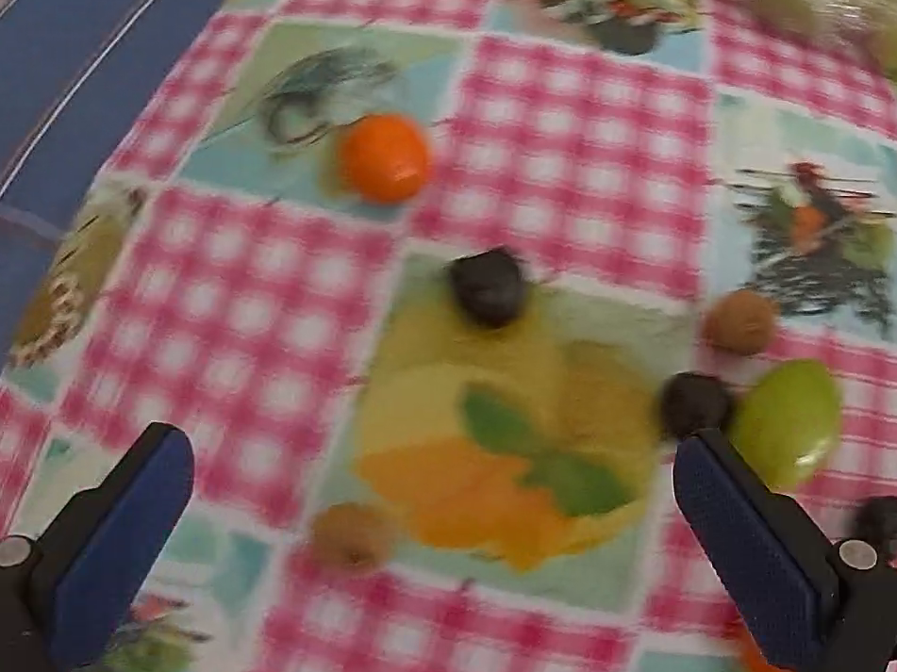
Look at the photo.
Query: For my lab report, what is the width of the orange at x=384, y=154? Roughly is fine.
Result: 4 centimetres
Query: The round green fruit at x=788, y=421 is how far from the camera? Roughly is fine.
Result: 16 centimetres
